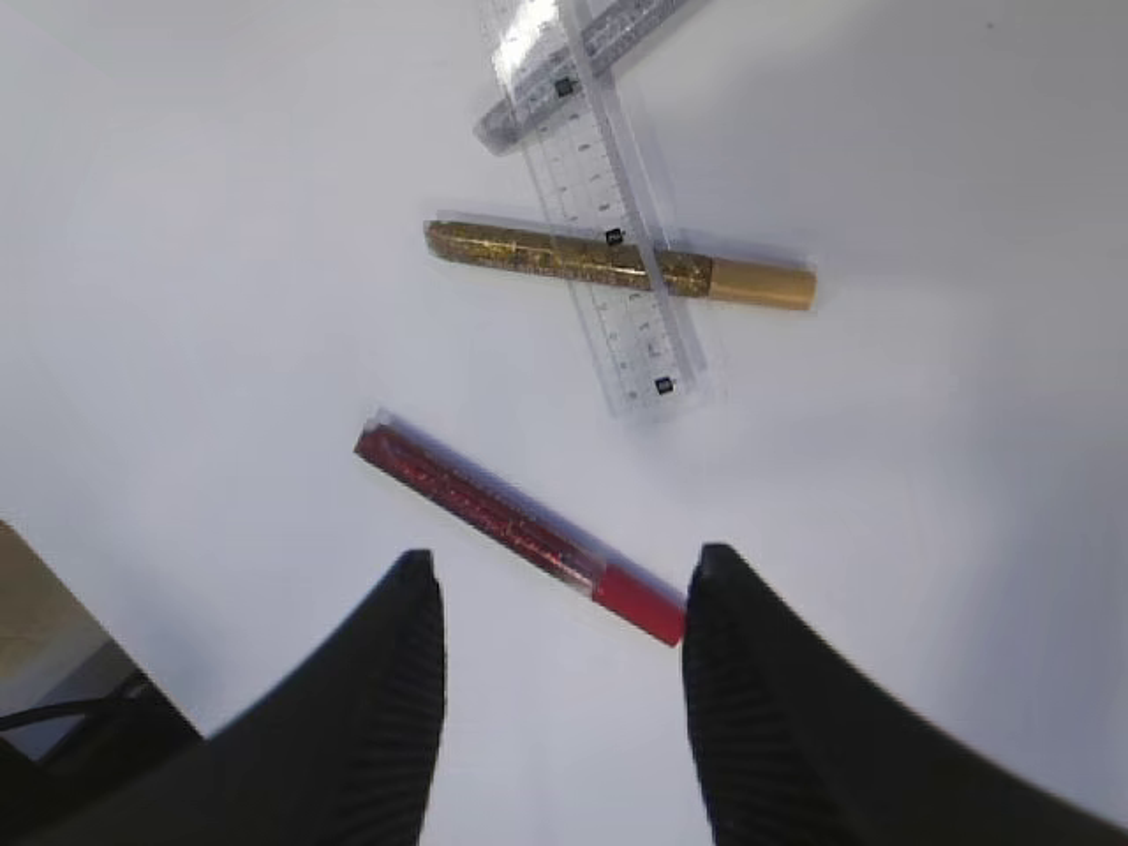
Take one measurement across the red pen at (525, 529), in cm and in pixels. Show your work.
Physical span ~ 2.0 cm
Edges: (512, 550), (541, 504)
Span in the image = sqrt((541 - 512)**2 + (550 - 504)**2) = 54 px
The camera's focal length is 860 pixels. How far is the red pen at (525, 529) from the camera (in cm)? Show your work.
Depth = focal length * physical span / span in the image = 860 * 2.0 / 54 = 31.9 cm
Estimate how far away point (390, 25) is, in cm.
30.3
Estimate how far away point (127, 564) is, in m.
0.34
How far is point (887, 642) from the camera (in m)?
0.28
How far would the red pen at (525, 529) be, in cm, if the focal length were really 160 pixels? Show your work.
Depth = focal length * physical span / span in the image = 160 * 2.0 / 54 = 5.9 cm
